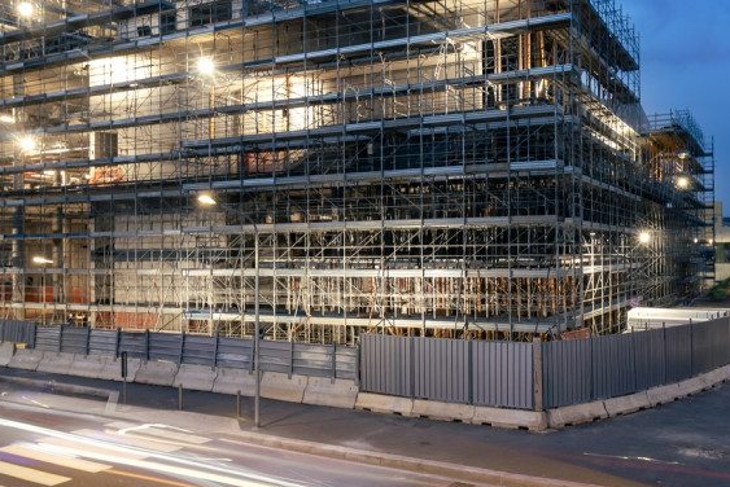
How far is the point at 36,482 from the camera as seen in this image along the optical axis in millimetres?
13282

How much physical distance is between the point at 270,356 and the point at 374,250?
728 centimetres

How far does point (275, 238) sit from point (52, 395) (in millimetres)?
9952

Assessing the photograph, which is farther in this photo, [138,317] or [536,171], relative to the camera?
[138,317]

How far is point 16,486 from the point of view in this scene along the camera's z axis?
13.1 metres

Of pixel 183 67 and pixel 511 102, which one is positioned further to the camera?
pixel 183 67

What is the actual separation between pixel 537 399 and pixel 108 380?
629 inches

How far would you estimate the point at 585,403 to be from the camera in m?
16.0

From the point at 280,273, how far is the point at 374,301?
3.92 m

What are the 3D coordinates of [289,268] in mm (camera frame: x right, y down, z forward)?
(-2941, 1122, 27020)

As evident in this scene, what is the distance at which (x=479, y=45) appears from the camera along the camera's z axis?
24.6 m

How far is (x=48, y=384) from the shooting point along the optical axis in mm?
23020

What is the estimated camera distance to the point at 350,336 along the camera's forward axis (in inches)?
1005

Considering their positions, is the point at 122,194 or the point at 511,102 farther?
the point at 122,194

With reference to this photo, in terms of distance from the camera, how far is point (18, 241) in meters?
39.3

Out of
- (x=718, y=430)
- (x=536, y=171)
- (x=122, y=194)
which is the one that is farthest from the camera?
(x=122, y=194)

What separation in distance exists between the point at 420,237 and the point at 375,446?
393 inches

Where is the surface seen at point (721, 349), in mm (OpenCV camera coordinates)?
(12584, 3711, 20496)

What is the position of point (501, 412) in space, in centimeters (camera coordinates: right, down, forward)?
(363, 441, 1581)

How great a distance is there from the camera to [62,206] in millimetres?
37063

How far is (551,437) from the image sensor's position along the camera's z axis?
1454cm

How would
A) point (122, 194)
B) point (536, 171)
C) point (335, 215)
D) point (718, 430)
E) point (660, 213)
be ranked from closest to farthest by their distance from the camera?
point (718, 430) → point (536, 171) → point (335, 215) → point (122, 194) → point (660, 213)

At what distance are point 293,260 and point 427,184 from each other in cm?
662
